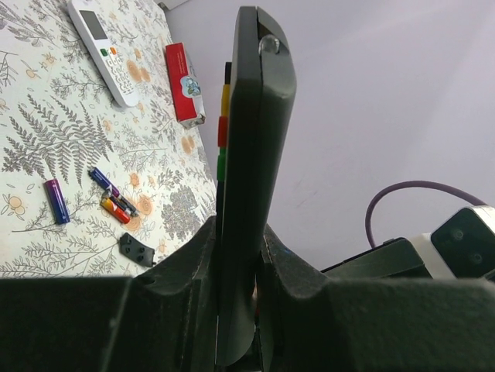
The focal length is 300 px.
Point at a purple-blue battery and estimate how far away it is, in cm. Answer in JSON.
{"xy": [56, 198], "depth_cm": 28.0}
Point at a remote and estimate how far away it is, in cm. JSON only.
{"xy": [107, 60], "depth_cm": 40.1}
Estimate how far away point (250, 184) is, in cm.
6.9
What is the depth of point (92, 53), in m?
0.40
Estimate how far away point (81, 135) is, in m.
0.35
